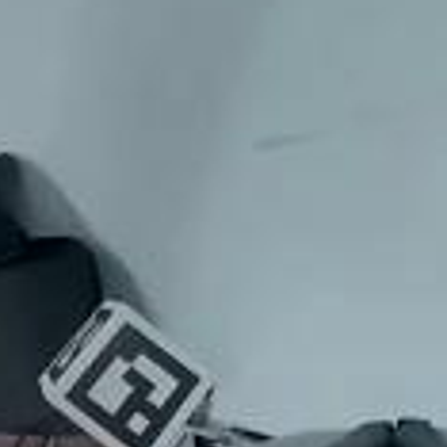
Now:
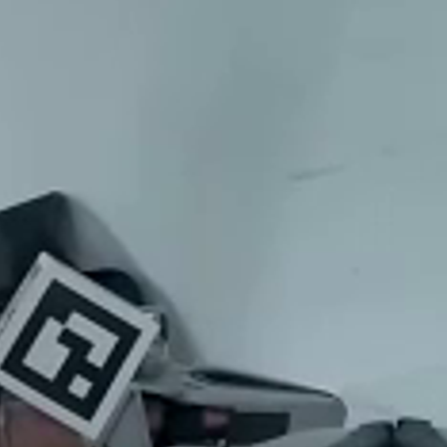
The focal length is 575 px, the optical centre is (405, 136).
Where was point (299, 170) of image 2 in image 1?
[270, 134]
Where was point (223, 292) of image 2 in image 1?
[175, 258]
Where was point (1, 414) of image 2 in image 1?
moved
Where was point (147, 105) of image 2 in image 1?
[104, 60]
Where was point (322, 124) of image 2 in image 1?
[297, 86]
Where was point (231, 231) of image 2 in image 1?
[193, 198]
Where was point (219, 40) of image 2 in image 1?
out of view
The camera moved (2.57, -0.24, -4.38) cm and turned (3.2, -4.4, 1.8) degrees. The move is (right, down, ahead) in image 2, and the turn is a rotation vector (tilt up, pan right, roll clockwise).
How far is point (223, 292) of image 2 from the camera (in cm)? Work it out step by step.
Match in image 1: (175, 258)
Lens distortion: too large to triangulate
Estimated depth ≈ 78.9 cm
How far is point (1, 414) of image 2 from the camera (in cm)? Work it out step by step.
Match in image 1: it moved, so can't triangulate
Estimated depth ≈ 24.7 cm
